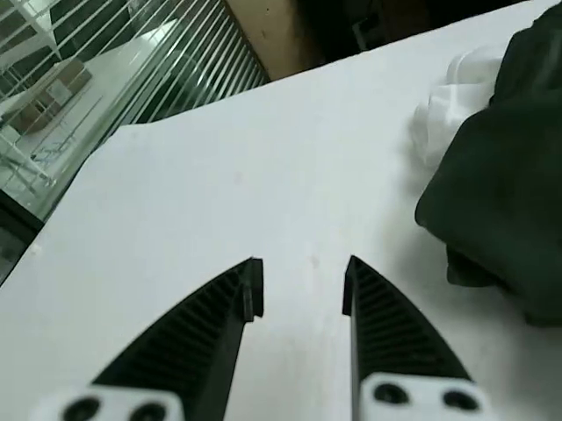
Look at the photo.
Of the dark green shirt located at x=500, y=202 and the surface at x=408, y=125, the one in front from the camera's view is the dark green shirt located at x=500, y=202.
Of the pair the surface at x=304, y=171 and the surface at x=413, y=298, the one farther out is the surface at x=304, y=171.
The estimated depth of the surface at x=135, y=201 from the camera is 17.7 inches.
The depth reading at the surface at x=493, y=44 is 12.9 inches.
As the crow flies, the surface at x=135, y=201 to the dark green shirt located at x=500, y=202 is 14.9 inches.
